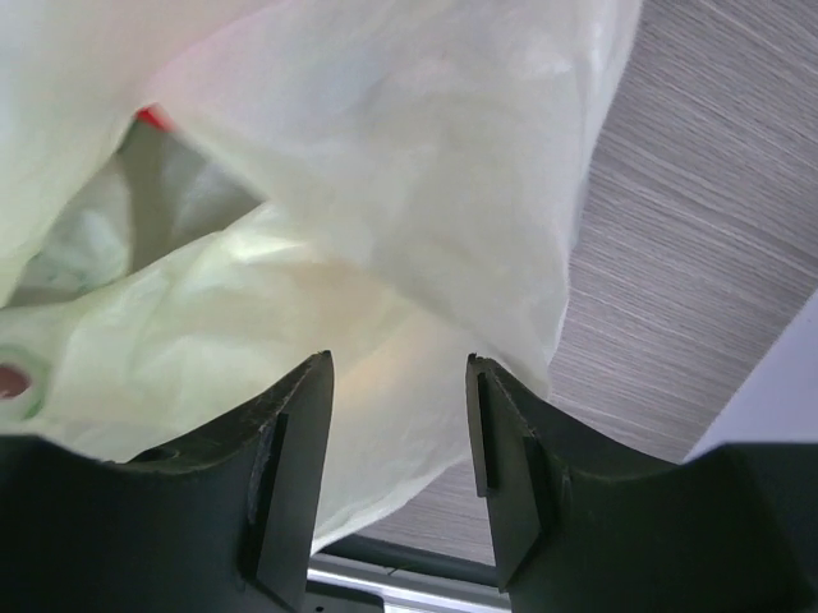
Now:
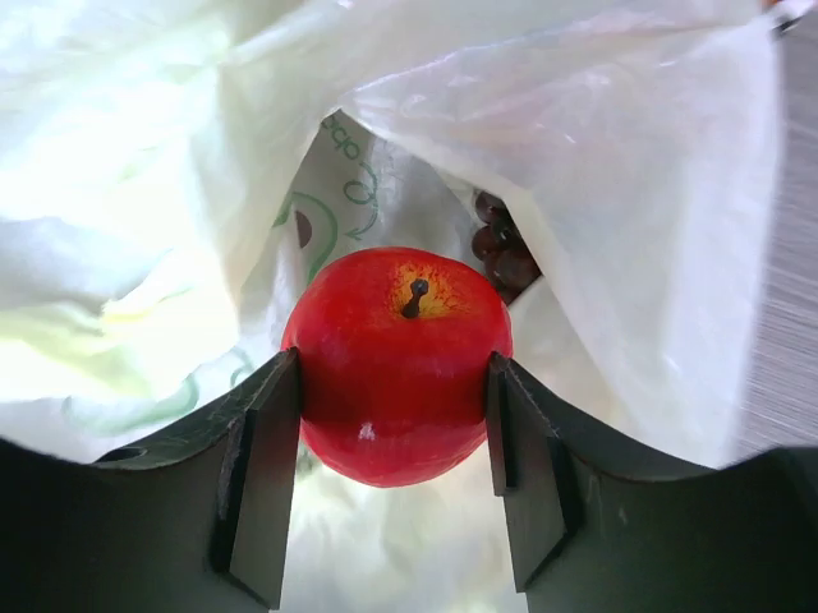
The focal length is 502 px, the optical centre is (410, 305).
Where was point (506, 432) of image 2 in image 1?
on the gripper
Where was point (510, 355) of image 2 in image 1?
moved
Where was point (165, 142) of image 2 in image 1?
out of view
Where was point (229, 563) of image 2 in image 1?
on the gripper
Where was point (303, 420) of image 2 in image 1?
on the gripper
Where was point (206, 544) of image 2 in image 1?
on the gripper
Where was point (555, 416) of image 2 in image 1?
on the gripper
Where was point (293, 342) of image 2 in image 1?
moved
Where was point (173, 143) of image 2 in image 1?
out of view
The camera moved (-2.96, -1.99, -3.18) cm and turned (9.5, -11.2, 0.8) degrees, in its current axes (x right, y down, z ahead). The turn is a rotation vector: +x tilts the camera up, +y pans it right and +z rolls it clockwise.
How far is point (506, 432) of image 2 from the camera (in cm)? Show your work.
Same point in image 1: it moves with the camera, so can't triangulate
Depth: about 12.4 cm
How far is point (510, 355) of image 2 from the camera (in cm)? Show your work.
Same point in image 1: it moved, so can't triangulate
Depth: about 14.9 cm
